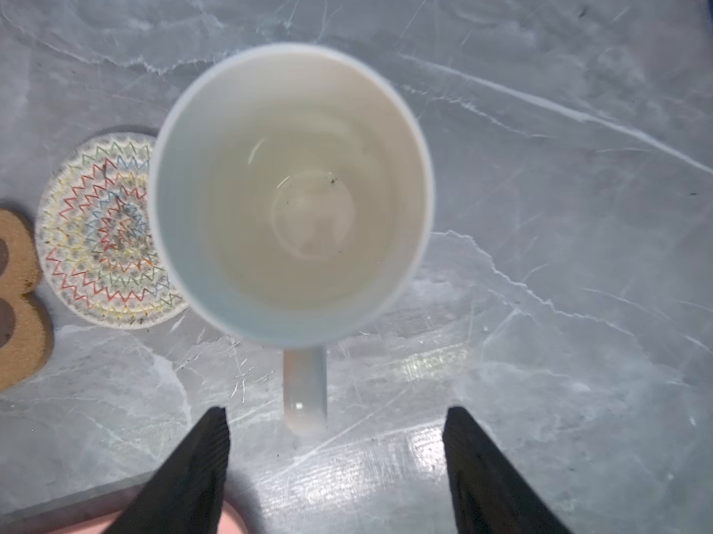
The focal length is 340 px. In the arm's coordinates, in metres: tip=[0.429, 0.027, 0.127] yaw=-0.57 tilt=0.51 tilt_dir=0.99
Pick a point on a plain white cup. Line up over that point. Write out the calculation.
Plain white cup: at (290, 194)
Where the gripper would land: (337, 327)
Offset right in the image ≈ -0.026 m
Offset up in the image ≈ 0.075 m
Image right, in the arm's axes = (cos(yaw), sin(yaw)) = (cos(-0.57), sin(-0.57)) = (0.842, -0.540)
Image up, in the arm's axes = (-sin(yaw), cos(yaw)) = (0.540, 0.842)
Move = offset right × image right + offset up × image up = -0.026 × (0.842, -0.540) + 0.075 × (0.540, 0.842) = (0.019, 0.077) m
Target = tip + move = (0.429, 0.027) + (0.019, 0.077) = (0.448, 0.104) m
Distance to move = √(0.019² + 0.077²) = 0.079 m
Lined up to begin with (within 0.02 m)? 0.079 ≥ 0.02, so no
